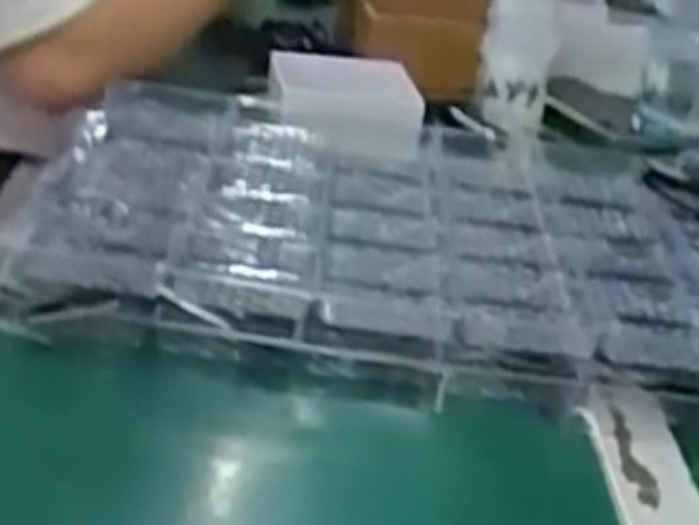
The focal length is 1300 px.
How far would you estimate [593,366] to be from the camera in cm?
63.2

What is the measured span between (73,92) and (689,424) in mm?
550

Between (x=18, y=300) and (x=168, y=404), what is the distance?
0.087 metres

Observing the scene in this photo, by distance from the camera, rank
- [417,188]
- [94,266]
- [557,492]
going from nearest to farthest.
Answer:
[557,492]
[94,266]
[417,188]

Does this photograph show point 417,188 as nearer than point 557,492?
No

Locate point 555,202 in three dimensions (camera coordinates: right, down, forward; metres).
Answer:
(0.135, -0.039, 0.844)

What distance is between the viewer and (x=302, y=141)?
85.0 centimetres

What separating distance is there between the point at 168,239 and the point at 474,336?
183 millimetres

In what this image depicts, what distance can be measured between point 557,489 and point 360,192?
0.278 metres

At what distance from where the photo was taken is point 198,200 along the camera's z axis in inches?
30.00

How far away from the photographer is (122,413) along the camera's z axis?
630 mm

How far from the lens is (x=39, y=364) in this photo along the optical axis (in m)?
0.631

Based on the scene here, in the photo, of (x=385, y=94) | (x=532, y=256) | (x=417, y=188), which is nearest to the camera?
(x=532, y=256)

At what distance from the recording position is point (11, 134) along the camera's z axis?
1.014 m

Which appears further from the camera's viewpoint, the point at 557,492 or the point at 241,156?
the point at 241,156

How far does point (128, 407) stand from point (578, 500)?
0.219 metres

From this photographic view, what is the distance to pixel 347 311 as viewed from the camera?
63.0 cm

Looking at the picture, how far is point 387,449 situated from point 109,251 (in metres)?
0.184

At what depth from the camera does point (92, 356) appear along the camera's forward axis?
0.637 meters

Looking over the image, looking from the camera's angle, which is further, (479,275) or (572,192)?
(572,192)

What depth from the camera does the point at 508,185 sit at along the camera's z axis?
2.871 ft

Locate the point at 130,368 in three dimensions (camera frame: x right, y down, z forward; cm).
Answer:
(-10.6, 5.1, 63.2)

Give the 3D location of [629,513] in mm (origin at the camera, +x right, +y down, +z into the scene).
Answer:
(121, 108, 560)
